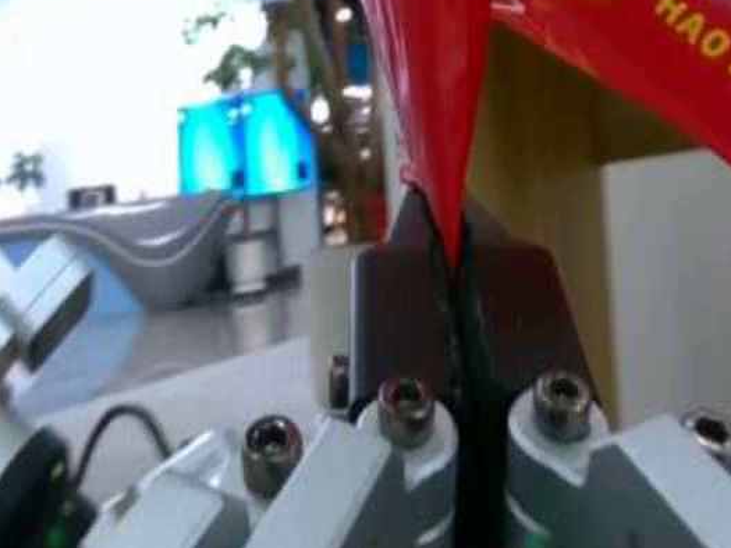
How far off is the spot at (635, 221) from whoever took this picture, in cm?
~121 centimeters
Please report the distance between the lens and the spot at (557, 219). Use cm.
~81 centimeters
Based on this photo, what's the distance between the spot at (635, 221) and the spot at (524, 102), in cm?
~55 centimeters
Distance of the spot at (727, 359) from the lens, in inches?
~45 inches
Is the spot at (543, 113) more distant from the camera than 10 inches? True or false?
true
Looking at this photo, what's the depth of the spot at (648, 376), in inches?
~48 inches
